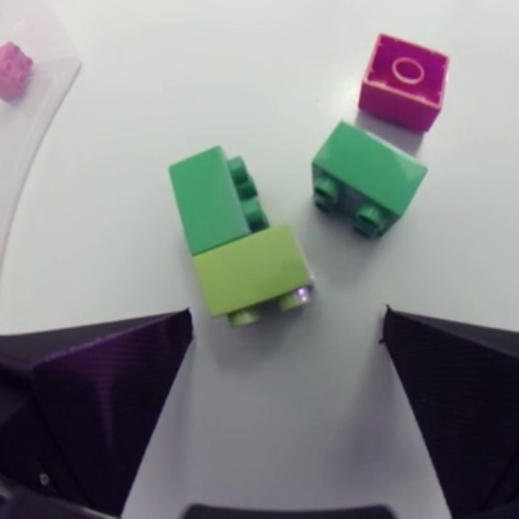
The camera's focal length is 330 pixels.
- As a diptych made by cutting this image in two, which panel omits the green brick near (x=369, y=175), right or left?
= left
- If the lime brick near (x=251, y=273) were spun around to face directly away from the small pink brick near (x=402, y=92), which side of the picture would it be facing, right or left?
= left
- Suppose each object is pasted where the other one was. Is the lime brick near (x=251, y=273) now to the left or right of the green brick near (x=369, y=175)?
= right
